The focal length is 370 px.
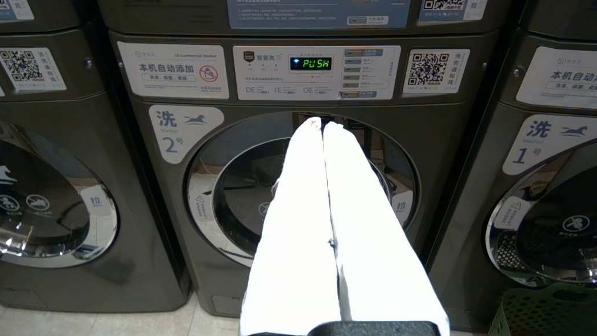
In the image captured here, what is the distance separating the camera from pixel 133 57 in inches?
25.49

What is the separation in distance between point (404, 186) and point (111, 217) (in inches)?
28.26

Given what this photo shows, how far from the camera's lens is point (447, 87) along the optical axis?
68.5 centimetres

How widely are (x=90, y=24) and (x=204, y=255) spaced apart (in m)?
0.638

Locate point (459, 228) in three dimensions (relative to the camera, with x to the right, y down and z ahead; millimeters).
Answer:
(396, 148, 945)

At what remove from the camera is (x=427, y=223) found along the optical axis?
0.967 meters

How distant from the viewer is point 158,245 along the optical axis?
1.070 metres

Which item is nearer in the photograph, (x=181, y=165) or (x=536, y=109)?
(x=536, y=109)

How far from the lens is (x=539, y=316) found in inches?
43.08

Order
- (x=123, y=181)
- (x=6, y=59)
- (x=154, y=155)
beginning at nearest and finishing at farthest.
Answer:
(x=6, y=59), (x=154, y=155), (x=123, y=181)

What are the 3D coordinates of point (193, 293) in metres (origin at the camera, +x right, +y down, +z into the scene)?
(-0.375, 0.447, 1.355)

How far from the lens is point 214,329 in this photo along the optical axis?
1.267 metres

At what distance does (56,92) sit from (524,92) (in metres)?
0.858

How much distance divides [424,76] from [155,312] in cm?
115.5

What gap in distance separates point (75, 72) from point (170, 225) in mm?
551

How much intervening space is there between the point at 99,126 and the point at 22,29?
21.9 centimetres

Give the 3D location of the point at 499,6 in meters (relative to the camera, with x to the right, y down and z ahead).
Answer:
(0.316, -0.253, 0.595)

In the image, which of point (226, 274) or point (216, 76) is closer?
point (216, 76)

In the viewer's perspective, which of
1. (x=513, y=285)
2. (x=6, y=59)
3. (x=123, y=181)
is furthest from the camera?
(x=513, y=285)

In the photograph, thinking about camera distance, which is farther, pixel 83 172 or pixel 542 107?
pixel 83 172

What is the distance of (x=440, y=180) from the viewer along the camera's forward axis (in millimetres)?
862

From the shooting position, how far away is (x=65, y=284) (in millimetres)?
1169

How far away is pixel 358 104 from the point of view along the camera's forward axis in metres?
0.701
